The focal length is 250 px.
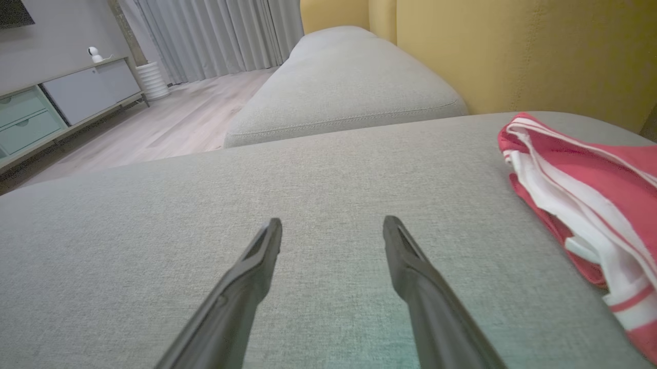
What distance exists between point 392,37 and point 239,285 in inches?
65.15

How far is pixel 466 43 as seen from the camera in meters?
0.563

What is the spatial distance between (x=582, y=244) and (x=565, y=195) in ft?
0.122

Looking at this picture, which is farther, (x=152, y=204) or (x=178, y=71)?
(x=178, y=71)

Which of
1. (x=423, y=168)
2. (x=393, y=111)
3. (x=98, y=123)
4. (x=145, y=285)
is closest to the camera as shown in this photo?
(x=145, y=285)

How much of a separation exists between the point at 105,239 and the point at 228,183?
0.404 ft

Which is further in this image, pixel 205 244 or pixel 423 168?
pixel 423 168

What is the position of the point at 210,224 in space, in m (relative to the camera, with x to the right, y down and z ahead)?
(-0.104, 0.017, 0.222)

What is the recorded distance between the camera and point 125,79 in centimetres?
229.4

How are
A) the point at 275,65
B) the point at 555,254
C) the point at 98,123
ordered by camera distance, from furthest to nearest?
the point at 275,65, the point at 98,123, the point at 555,254

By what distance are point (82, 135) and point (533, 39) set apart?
3.090 meters

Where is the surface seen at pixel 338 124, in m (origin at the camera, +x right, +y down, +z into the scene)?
(0.020, -0.169, 0.527)

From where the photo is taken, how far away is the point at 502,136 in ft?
0.683

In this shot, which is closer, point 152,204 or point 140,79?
point 152,204

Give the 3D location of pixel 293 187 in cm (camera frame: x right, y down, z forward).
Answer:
(-3.4, -1.7, 24.7)

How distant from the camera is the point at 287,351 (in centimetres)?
13.5

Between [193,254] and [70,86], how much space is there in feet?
8.469

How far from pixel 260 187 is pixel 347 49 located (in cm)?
96.3

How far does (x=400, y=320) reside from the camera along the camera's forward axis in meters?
0.139

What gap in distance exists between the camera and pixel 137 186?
312 millimetres

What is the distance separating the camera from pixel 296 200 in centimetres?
23.0

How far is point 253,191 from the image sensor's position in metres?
0.251

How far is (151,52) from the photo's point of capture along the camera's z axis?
3.037 m
